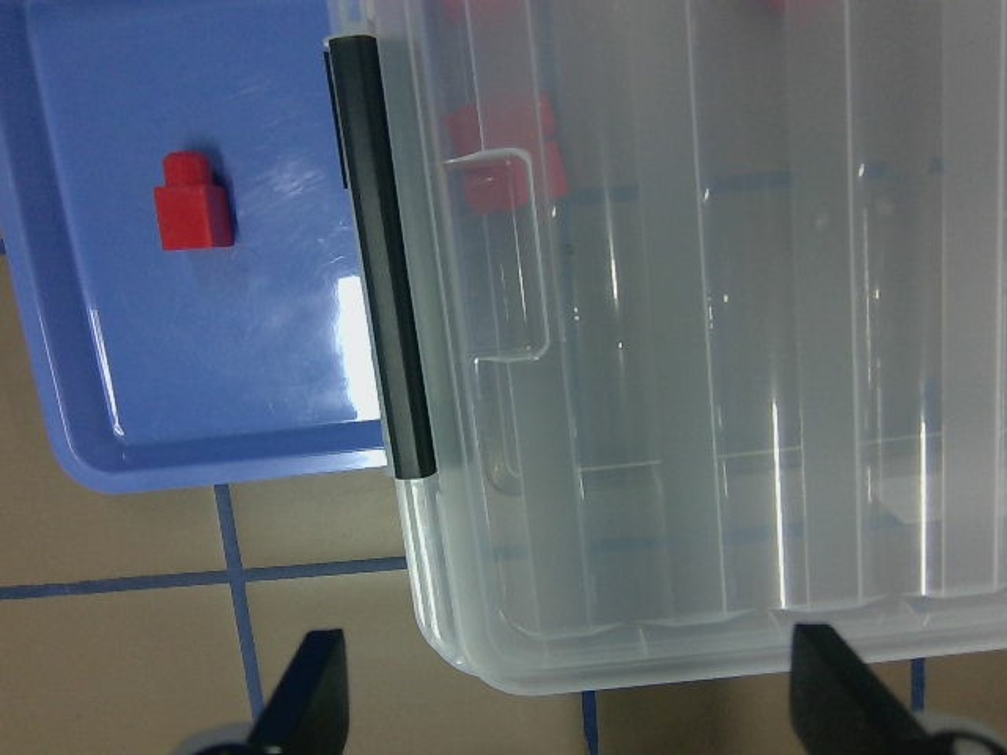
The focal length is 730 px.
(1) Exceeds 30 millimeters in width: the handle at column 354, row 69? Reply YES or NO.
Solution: NO
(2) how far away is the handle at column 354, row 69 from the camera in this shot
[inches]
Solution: 10.8 inches
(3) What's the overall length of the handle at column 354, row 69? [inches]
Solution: 6.8 inches
